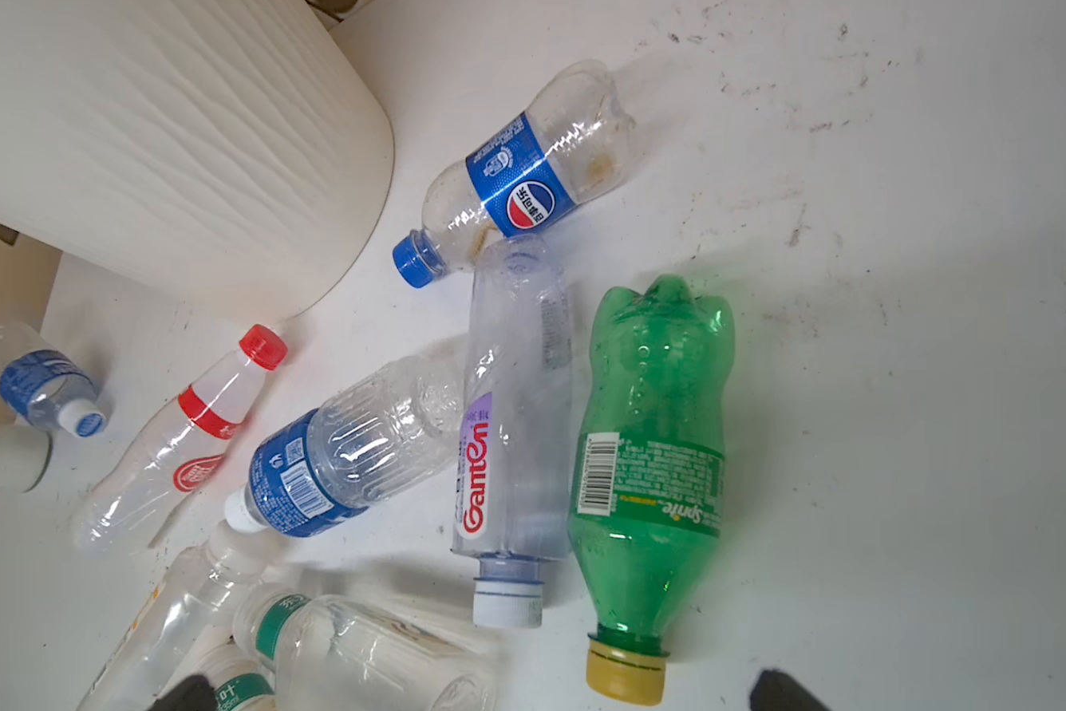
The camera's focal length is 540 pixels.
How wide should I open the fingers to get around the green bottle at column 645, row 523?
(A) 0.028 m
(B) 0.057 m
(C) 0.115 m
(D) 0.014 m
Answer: B
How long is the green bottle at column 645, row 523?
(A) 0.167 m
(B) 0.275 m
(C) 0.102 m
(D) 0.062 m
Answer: A
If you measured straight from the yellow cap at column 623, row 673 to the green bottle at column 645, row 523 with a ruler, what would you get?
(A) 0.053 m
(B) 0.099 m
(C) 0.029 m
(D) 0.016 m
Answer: A
